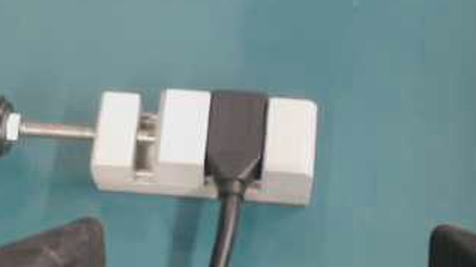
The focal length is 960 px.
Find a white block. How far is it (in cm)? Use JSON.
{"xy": [182, 119], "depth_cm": 26.5}
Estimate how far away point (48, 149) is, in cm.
29.1
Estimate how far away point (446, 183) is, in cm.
29.1
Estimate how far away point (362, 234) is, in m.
0.284
